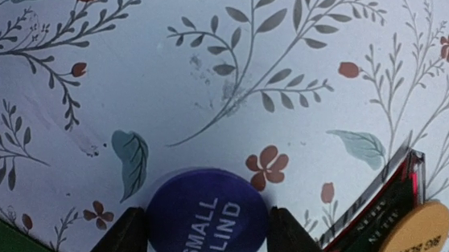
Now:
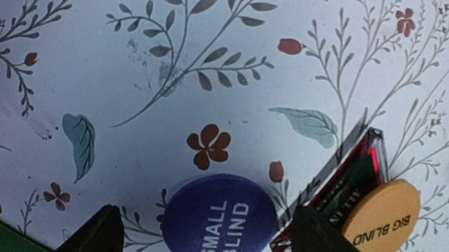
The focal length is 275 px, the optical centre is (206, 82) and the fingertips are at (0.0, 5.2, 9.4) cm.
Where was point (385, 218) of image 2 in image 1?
[419, 238]
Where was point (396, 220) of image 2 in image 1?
[428, 240]
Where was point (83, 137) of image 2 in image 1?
[134, 156]
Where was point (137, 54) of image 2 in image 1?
[200, 71]
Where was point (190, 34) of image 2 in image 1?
[255, 54]
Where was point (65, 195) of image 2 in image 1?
[108, 214]
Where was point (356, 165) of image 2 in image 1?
[397, 187]
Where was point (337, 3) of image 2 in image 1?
[391, 28]
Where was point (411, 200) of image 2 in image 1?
[443, 220]
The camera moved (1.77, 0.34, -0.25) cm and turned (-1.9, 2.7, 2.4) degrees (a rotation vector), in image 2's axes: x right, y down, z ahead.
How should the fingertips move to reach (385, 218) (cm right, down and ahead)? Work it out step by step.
Match in image 1: (419, 238)
Lens distortion: too large to triangulate
Depth by eye ≈ 9.4 cm
Right of the camera ≈ 8.0 cm
Down from the camera ≈ 6.1 cm
From the fingertips = (right, down, depth) − fingertips = (8.0, 6.1, 9.4) − (0.0, 5.2, 9.4) = (8.0, 0.9, 0.0) cm
If I closed now, would that point be between the fingertips? no
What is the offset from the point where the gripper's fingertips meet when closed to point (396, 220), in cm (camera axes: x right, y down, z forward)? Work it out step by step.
Match in image 1: (428, 240)
Lens distortion: too large to triangulate
Depth by eye ≈ 9.5 cm
Right of the camera ≈ 8.8 cm
Down from the camera ≈ 6.4 cm
From the fingertips = (right, down, depth) − fingertips = (8.8, 6.4, 9.5) − (0.0, 5.2, 9.4) = (8.8, 1.2, 0.1) cm
If I closed now, would that point be between the fingertips? no
